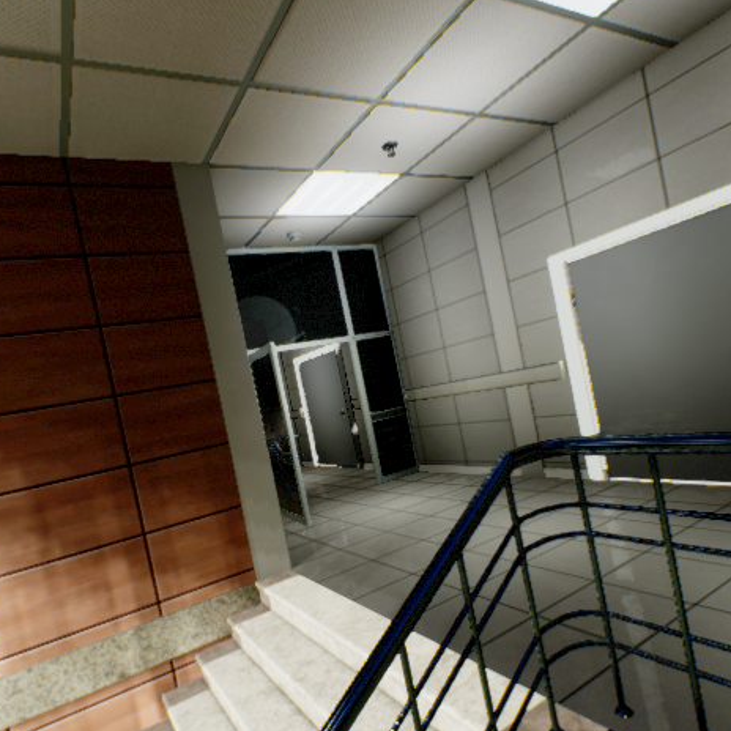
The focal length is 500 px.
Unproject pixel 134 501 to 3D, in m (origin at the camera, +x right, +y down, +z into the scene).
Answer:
(-1.64, 0.97, 3.38)

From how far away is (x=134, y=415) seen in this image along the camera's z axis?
3480 mm

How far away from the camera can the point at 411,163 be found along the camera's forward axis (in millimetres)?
4962

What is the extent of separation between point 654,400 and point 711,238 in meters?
1.31

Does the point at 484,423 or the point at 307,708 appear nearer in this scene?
the point at 307,708

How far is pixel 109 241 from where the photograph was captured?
3.59m

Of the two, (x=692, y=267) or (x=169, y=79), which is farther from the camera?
(x=692, y=267)

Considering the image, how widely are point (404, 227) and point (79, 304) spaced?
14.5ft

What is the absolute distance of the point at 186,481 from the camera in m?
3.60

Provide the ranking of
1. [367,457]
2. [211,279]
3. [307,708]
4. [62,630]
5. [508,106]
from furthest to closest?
[367,457]
[508,106]
[211,279]
[62,630]
[307,708]

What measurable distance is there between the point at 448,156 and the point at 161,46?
9.60 feet

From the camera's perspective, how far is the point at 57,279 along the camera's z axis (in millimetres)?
3363

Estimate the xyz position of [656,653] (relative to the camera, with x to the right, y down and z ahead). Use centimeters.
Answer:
(118, 118, 205)

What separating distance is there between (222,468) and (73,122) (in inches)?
98.1

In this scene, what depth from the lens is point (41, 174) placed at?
11.2ft

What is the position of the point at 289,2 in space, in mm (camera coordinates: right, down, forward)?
(-404, -1834, 2726)

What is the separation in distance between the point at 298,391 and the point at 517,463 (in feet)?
28.3

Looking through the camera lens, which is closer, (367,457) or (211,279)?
(211,279)

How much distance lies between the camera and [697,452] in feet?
4.79

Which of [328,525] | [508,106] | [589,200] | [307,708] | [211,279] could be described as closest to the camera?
[307,708]

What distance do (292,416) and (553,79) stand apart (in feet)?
25.3

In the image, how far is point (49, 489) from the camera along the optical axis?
3.12 metres

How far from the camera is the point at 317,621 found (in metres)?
2.85
